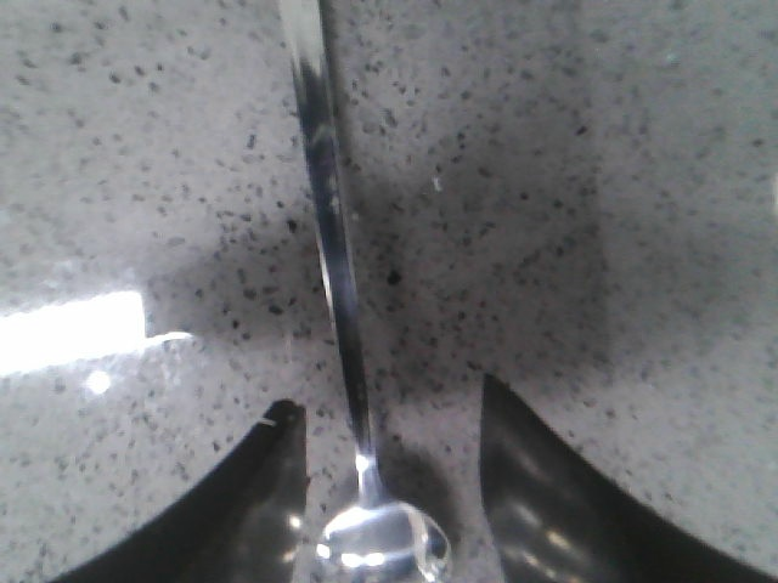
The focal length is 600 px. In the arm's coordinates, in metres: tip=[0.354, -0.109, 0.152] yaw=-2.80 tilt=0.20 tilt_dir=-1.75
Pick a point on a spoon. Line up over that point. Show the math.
Spoon: pixel (382, 539)
Spot straight below the gripper: (384, 378)
Gap right in the picture: about -0.002 m
Gap up in the picture: about -0.046 m
Picture right, in the arm's axes = (cos(yaw), sin(yaw)) = (cos(-2.80), sin(-2.80)) = (-0.942, -0.335)
Picture up, in the arm's axes = (-sin(yaw), cos(yaw)) = (0.335, -0.942)
Move = gap right * picture right + gap up * picture up = -0.002 * (-0.942, -0.335) + (-0.046) * (0.335, -0.942) = (-0.014, 0.044) m
New position = tip + move = (0.354, -0.109) + (-0.014, 0.044) = (0.340, -0.065) m
Distance to move = sqrt((-0.014)^2 + 0.044^2) = 0.046 m
Already lined up (within 0.02 m)? 0.046 >= 0.02, so no
